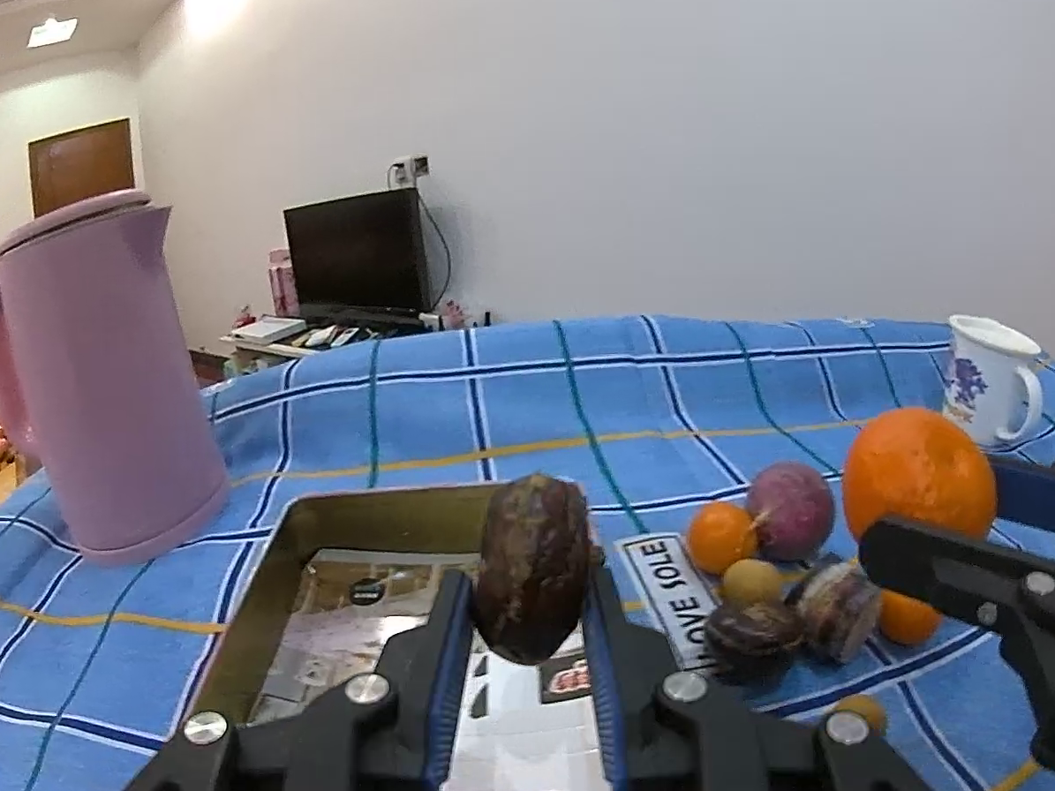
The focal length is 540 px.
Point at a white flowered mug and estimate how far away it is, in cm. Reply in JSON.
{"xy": [984, 381], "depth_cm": 33.4}
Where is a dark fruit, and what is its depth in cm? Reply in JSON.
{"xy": [750, 642], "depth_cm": 18.8}
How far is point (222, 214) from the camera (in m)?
2.478
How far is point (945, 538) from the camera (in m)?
0.091
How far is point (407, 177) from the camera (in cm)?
170.3
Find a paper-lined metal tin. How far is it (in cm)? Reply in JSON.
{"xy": [247, 624], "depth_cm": 19.3}
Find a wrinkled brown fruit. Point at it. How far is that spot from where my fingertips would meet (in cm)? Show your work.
Where the fingertips would meet: at (526, 591), depth ≈ 13.1 cm
Wrinkled brown fruit: at (534, 593), depth ≈ 9.8 cm
Ahead = object depth - fingertip depth = 9.8 - 13.1 = -3.3 cm
Right of the fingertips ≈ 0.2 cm
Down from the fingertips ≈ -0.8 cm
Straight-line distance = √(ahead² + right² + down²) = √((-3.3)² + 0.2² + (-0.8)²) = 3.4 cm
